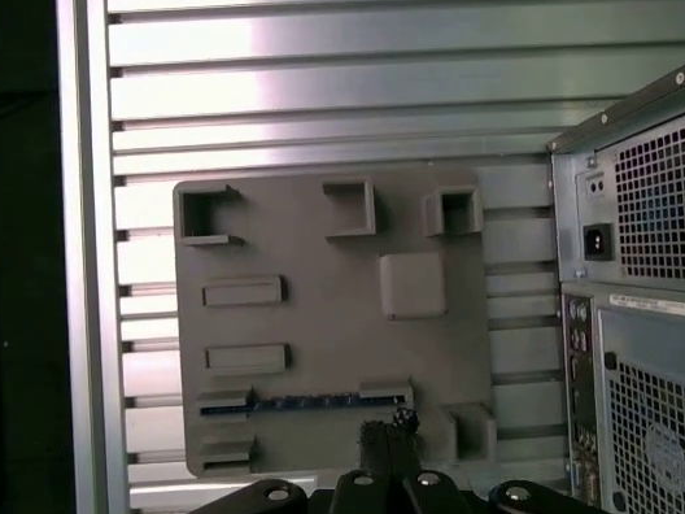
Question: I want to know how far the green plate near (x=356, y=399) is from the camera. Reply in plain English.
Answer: I don't see a green plate.

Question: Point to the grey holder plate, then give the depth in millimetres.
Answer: (x=318, y=316), 363 mm

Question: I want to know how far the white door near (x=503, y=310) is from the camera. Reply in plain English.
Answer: There isn't a white door in this view.

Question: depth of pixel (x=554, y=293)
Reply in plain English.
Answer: It's about 371 mm away.

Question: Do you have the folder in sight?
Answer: no

